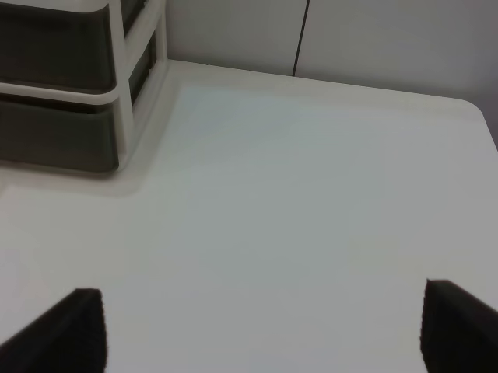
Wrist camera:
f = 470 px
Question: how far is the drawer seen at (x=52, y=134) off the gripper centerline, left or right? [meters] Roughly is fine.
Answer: 0.18m to the left, approximately.

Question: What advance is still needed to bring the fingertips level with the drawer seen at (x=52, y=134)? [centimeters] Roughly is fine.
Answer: Looks like 34cm.

